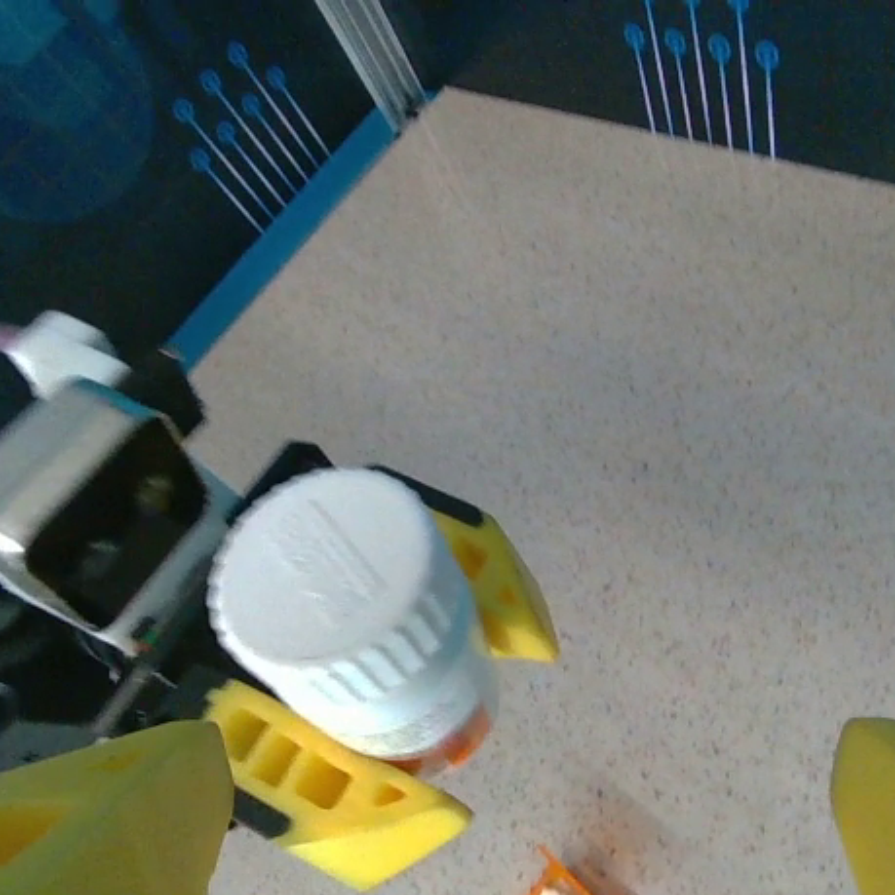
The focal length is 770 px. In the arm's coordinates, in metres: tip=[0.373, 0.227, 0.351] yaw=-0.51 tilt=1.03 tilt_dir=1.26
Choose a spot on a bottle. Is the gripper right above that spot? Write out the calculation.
Bottle: at (361, 615)
Going straight down, the gripper lands at: (752, 881)
Offset right in the picture ≈ -0.033 m
Offset up in the picture ≈ 0.026 m
Picture right, in the arm's axes = (cos(yaw), sin(yaw)) = (cos(-0.51), sin(-0.51)) = (0.873, -0.488)
Picture up, in the arm's axes = (-sin(yaw), cos(yaw)) = (0.488, 0.873)
Move = offset right × picture right + offset up × picture up = -0.033 × (0.873, -0.488) + 0.026 × (0.488, 0.873) = (-0.016, 0.039) m
Target = tip + move = (0.373, 0.227) + (-0.016, 0.039) = (0.357, 0.266) m
Length of the move = √((-0.016)² + 0.039²) = 0.042 m
Lined up (within 0.02 m)? 0.042 ≥ 0.02, so no
